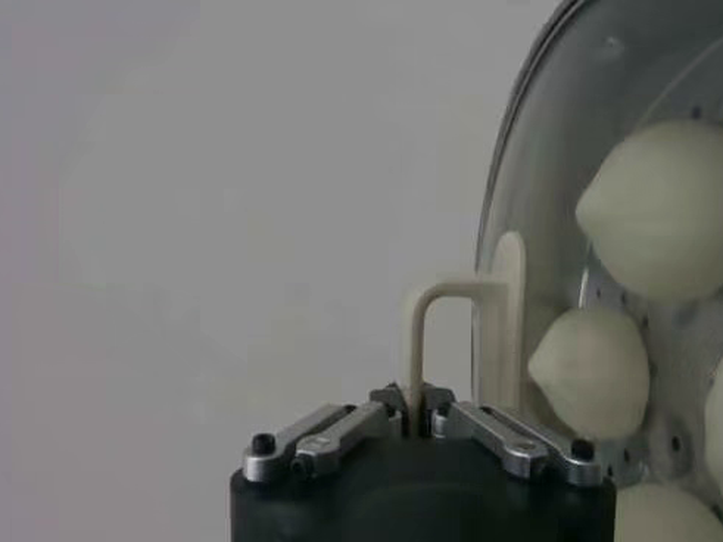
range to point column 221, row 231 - 50 centimetres
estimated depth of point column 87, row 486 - 51 centimetres
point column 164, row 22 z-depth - 49 centimetres
